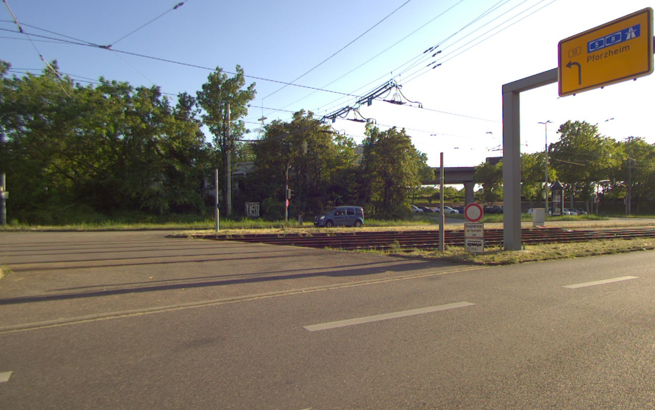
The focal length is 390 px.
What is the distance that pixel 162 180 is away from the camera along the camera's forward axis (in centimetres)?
3499

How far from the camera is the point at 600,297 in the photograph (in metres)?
6.49

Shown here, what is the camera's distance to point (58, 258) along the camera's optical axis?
10849mm

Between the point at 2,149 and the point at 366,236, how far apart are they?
102 ft

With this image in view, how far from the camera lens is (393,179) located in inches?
1835

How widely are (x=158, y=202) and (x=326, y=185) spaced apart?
17936 millimetres

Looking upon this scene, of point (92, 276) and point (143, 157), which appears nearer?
point (92, 276)

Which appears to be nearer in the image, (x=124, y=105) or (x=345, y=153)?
(x=124, y=105)

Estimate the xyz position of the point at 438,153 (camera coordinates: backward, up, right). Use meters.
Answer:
(-13.02, 1.65, 3.71)

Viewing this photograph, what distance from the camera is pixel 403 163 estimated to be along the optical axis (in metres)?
47.7

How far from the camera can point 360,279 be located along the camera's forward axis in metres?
8.76

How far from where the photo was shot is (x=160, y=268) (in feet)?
31.0

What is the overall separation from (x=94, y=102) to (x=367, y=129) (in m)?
27.3

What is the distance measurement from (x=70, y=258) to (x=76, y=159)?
1143 inches

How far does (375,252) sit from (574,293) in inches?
261

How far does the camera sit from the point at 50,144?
31.4 metres

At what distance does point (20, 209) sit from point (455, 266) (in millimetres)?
31873

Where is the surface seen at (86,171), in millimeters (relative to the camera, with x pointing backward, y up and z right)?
(-34500, 2692, -20508)

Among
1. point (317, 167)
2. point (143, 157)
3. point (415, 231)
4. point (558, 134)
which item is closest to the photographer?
point (415, 231)

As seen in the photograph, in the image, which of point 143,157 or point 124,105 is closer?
point 124,105

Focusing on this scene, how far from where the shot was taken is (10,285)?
7.31m

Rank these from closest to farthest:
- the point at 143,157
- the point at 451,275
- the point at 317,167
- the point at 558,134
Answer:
the point at 451,275, the point at 143,157, the point at 317,167, the point at 558,134

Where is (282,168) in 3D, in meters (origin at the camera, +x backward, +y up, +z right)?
(-49.50, 4.41, -5.55)
